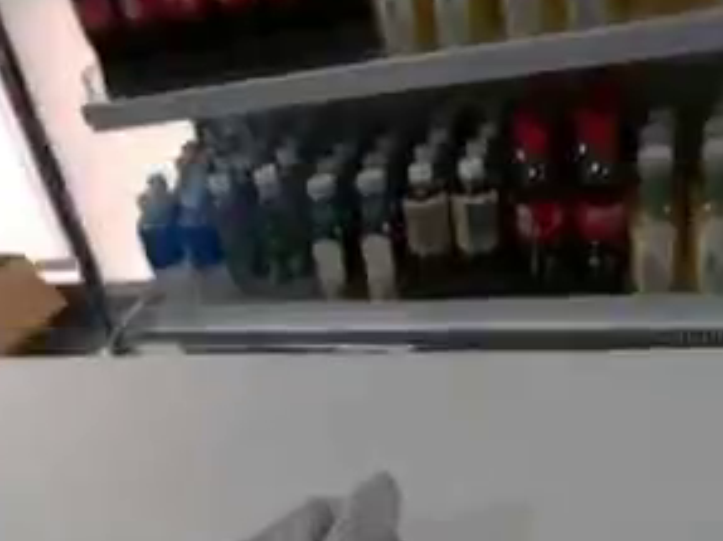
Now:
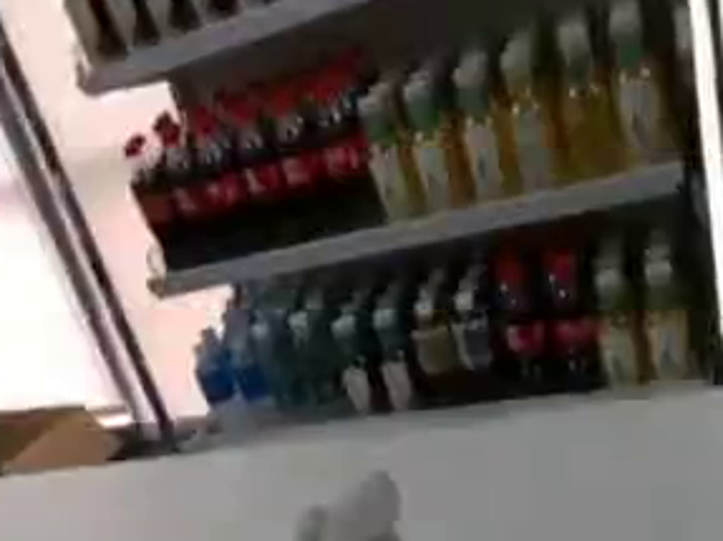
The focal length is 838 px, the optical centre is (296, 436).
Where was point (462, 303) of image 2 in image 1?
[467, 170]
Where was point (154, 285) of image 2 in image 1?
[91, 114]
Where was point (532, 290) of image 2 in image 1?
[557, 161]
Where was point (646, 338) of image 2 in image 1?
[691, 236]
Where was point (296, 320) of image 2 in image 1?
[262, 175]
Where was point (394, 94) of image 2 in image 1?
out of view
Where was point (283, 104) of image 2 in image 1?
out of view
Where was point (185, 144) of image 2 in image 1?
out of view
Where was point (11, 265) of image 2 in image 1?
out of view
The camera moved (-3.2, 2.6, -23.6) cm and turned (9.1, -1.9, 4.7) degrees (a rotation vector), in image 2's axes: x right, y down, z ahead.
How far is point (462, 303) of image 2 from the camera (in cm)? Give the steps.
In image 1: (467, 170)
Lens distortion: small
Corrected for the turn = (467, 170) rotated by (-9.1, 1.9, -4.7) degrees = (473, 296)
Disparity in x = 473 − 462 = 11 px
Pixels from centre = 473 − 296 = 177 px
Depth = (focal length × move right − pixels from centre × move ahead) ÷ disparity = (838 × (-3.2) − 177 × (-23.6)) ÷ 11 = (-2681.6 − (-4177.2)) ÷ 11 = 1495.6 ÷ 11 = 136.0 cm
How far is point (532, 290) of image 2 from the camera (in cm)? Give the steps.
In image 1: (557, 161)
Lens distortion: small
Corrected for the turn = (557, 161) rotated by (-9.1, 1.9, -4.7) degrees = (559, 279)
Disparity in x = 559 − 532 = 27 px
Pixels from centre = 559 − 296 = 263 px
Depth = (focal length × move right − pixels from centre × move ahead) ÷ disparity = (838 × (-3.2) − 263 × (-23.6)) ÷ 27 = (-2681.6 − (-6206.8)) ÷ 27 = 3525.2 ÷ 27 = 130.6 cm
